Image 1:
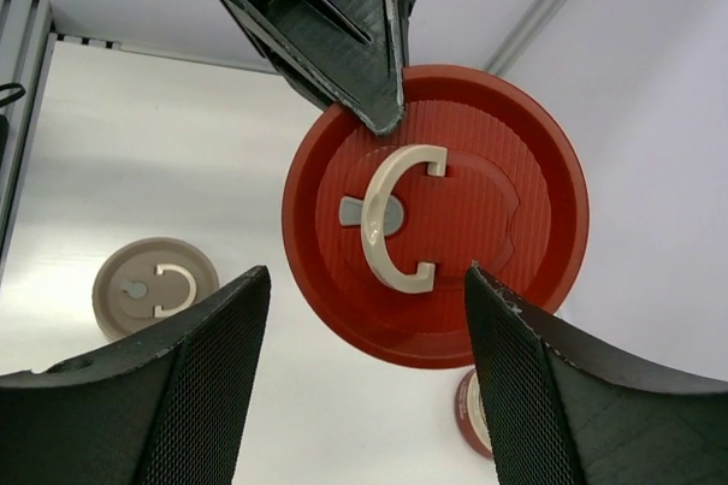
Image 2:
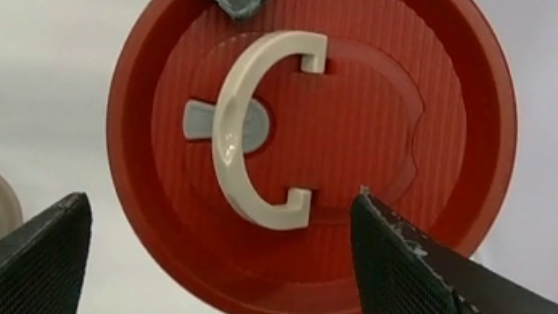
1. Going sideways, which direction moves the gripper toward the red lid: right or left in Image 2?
right
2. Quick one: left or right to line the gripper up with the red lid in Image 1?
right
